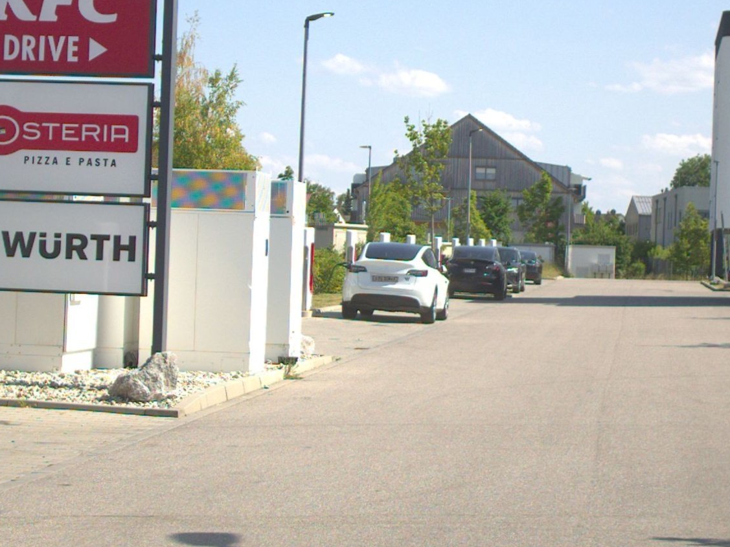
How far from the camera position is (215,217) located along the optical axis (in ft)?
80.2

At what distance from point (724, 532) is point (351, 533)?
2094 mm

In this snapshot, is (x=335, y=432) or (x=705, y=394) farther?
(x=705, y=394)

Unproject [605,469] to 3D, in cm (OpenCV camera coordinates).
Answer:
(169, 137, 1567)

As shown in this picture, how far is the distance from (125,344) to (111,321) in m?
0.47

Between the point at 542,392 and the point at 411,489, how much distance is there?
9121 millimetres

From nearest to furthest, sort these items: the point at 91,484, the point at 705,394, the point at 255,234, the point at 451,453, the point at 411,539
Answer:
the point at 411,539
the point at 91,484
the point at 451,453
the point at 705,394
the point at 255,234

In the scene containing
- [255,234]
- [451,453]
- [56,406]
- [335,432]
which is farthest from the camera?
[255,234]

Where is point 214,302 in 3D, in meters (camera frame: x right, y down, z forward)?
(-1.66, 0.32, 24.47)

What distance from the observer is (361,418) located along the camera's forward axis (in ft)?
64.6

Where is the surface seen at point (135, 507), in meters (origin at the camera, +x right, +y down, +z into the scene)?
(-1.36, 1.37, 13.08)

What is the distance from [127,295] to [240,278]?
4.23 feet

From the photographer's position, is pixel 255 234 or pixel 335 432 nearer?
pixel 335 432

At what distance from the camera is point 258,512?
12.9 meters

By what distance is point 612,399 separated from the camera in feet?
72.4

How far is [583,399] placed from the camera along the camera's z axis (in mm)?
22271

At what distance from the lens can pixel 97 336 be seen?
77.4 feet

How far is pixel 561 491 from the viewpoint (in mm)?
14161

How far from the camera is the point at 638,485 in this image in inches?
573

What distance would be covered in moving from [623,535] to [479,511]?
3.97 ft

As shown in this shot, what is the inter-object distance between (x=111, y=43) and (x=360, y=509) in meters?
9.40

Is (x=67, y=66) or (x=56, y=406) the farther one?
(x=67, y=66)

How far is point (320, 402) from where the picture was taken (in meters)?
21.7
